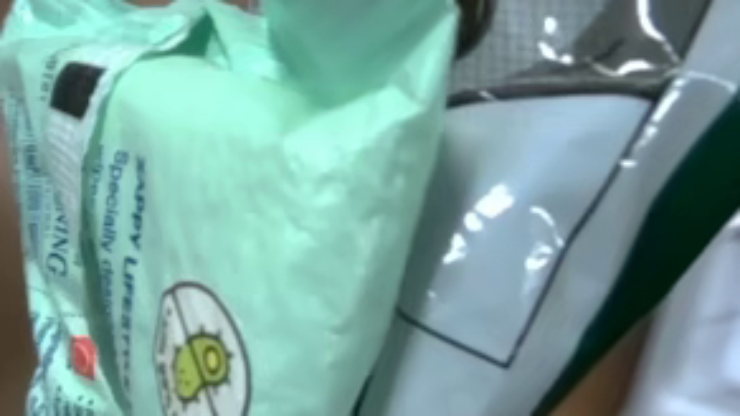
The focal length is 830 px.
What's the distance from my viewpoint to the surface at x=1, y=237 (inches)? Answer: About 16 in.
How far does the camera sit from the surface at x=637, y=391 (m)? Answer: It's roughly 0.42 m from the lens.
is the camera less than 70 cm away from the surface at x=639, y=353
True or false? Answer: True.
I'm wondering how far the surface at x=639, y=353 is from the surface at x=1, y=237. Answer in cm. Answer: 34 cm or so.
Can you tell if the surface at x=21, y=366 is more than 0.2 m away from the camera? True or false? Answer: True.
